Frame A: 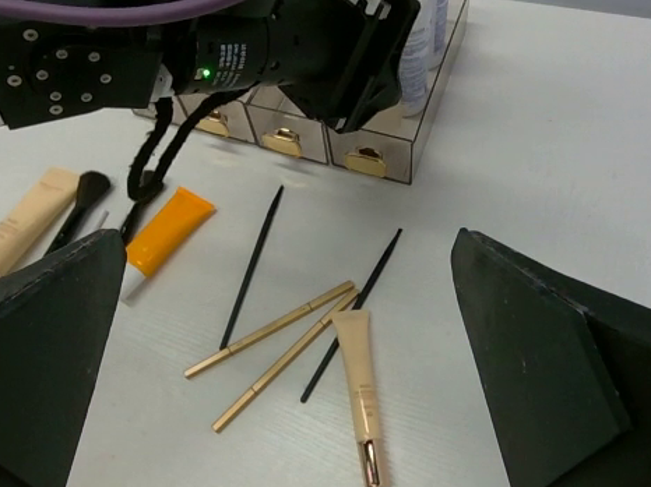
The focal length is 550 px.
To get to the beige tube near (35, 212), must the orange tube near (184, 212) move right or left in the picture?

left

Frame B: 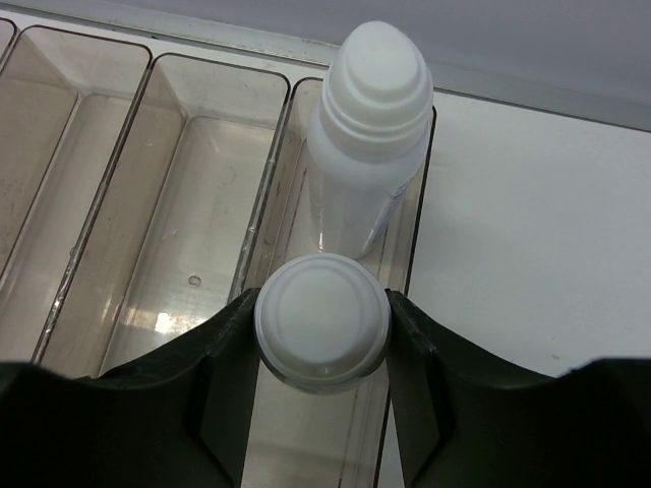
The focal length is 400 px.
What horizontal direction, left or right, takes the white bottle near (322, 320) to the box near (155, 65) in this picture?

left

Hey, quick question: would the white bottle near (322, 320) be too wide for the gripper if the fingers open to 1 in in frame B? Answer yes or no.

yes

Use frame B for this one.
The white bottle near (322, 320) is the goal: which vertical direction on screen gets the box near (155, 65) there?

down

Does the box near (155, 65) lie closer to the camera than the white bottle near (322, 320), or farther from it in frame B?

farther

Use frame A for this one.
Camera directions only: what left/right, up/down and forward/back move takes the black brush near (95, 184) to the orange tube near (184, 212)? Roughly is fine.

right by 4 in, down by 1 in, back by 1 in

